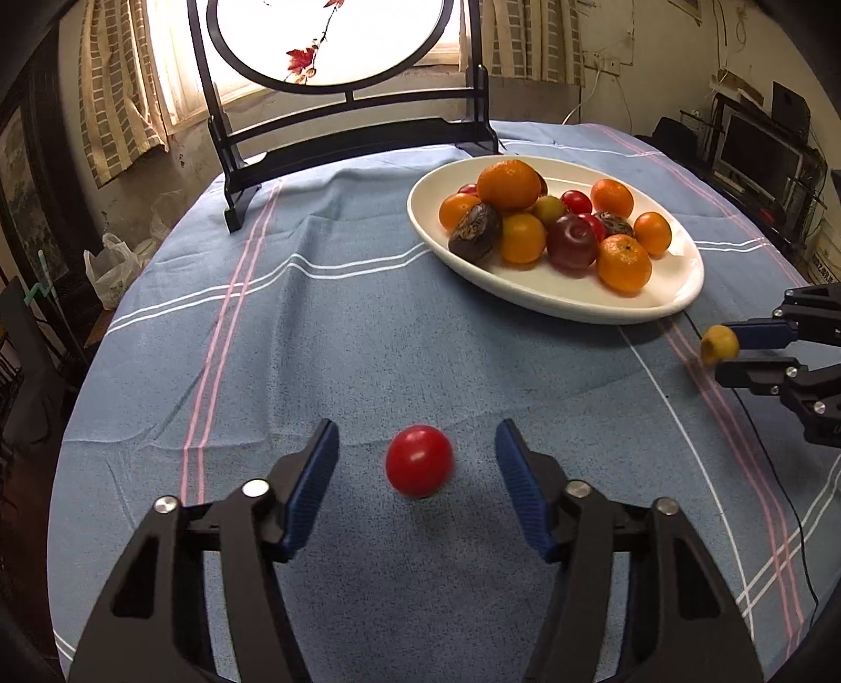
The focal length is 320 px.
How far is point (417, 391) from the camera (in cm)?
16.5
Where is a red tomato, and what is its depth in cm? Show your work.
Position in the image: (419, 458)
Endpoints: (389, 446), (449, 476)
Span in pixels = sqrt((449 - 389)^2 + (476 - 446)^2) = 67 px
Physical span: about 2.7 cm
Distance from the camera = focal length * physical span / span in pixels = 320 * 2.7 / 67 = 12.9 cm
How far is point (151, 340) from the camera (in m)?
0.204
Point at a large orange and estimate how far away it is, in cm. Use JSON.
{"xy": [623, 264], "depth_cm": 17.7}
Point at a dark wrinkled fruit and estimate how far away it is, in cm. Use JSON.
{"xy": [474, 238], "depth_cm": 18.8}
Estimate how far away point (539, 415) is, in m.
0.150
